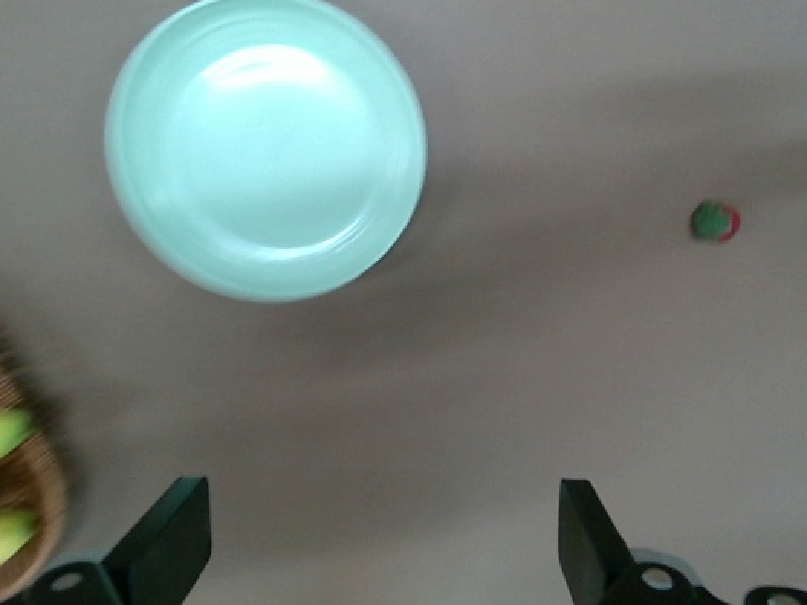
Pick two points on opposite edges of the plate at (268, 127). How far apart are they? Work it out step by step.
Real span ≈ 20.2 cm
Edges: (106, 145), (425, 145)
Span in pixels = 425 − 106 = 319 px
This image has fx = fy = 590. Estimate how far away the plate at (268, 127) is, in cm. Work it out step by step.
Depth = focal length × real span / span in pixels = 590 × 20.2 / 319 = 37.4 cm
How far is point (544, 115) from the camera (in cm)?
42.3
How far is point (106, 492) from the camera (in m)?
0.457
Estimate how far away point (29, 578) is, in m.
0.443
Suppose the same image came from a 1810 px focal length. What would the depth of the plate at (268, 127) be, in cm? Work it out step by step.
Depth = focal length × real span / span in pixels = 1810 × 20.2 / 319 = 114.6 cm
